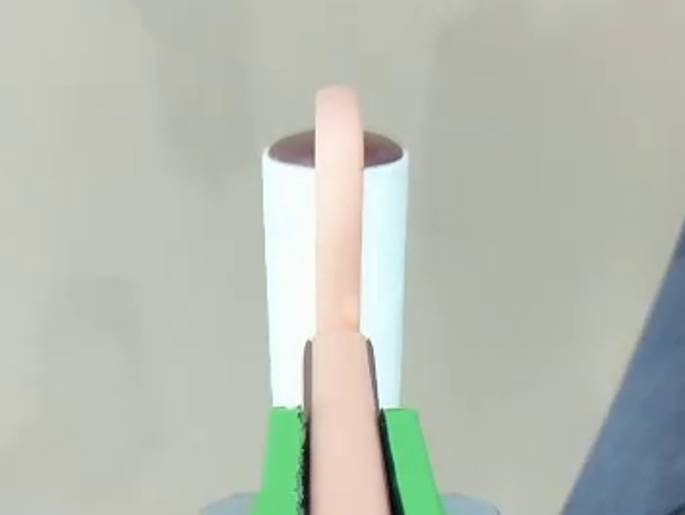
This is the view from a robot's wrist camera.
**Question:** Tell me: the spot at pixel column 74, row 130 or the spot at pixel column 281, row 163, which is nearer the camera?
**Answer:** the spot at pixel column 281, row 163

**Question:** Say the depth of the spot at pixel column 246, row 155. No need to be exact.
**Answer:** 38 centimeters

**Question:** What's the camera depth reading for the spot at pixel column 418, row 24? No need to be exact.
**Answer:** 36 centimeters

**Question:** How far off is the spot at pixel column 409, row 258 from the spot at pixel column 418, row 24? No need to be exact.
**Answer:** 13 centimeters

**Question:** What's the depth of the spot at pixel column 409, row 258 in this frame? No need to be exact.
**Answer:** 39 centimeters

